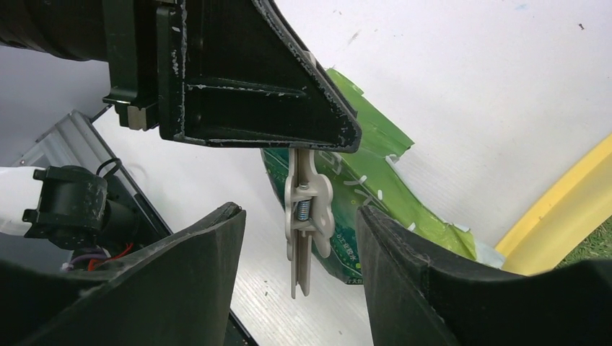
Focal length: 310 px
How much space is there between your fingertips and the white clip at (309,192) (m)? About 0.010 metres
